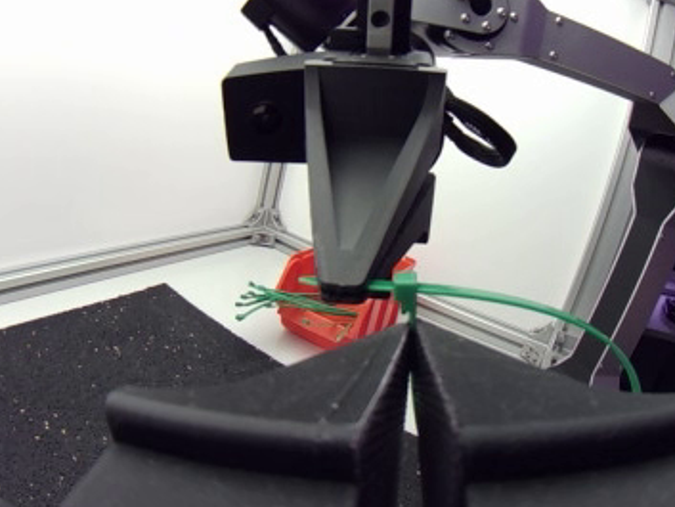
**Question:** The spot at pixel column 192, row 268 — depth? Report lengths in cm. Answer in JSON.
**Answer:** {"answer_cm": 81.7}

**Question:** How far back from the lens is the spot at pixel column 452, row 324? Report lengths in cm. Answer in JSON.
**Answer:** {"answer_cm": 82.8}

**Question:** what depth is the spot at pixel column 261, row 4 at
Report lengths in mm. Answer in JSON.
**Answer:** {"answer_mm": 212}

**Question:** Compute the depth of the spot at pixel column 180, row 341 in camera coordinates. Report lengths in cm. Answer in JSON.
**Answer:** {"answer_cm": 56.9}

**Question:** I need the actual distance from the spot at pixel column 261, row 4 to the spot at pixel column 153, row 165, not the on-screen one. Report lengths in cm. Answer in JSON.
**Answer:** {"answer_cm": 61.1}

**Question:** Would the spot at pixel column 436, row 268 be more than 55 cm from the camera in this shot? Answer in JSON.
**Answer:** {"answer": true}

